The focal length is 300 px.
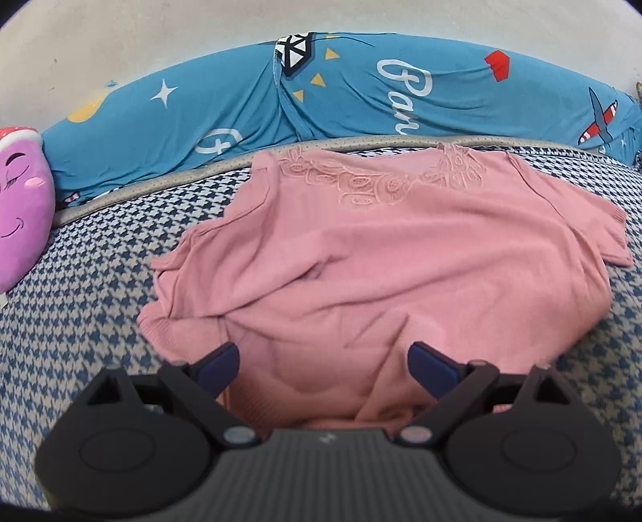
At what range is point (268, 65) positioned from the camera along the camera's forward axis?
12.86 inches

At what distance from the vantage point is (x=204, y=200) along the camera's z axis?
33.1 centimetres

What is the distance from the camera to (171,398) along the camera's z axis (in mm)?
73

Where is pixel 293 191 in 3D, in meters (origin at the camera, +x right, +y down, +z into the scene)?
(-0.036, -0.091, 0.313)

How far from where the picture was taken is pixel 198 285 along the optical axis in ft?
0.646

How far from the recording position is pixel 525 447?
4.5cm

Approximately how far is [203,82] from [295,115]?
0.146m

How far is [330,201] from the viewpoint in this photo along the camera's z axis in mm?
298

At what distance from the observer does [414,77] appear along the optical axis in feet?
1.118

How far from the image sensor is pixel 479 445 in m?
0.050

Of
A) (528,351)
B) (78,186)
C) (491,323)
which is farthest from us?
(78,186)

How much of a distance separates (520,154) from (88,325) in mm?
614

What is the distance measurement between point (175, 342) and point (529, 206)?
36.0cm

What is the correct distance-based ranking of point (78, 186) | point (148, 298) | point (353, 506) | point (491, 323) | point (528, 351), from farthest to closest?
1. point (78, 186)
2. point (148, 298)
3. point (491, 323)
4. point (528, 351)
5. point (353, 506)

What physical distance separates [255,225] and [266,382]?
0.124 metres

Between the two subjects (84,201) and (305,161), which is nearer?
(305,161)

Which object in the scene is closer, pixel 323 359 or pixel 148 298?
pixel 323 359

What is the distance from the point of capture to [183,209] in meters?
0.324

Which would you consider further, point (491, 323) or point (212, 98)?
point (212, 98)

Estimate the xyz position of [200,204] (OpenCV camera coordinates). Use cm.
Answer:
(-15.1, -8.6, 32.7)

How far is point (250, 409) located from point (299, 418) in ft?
0.103

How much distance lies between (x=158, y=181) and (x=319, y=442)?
1.440 ft

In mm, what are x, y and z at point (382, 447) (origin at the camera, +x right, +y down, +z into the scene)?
(11, 35, 53)
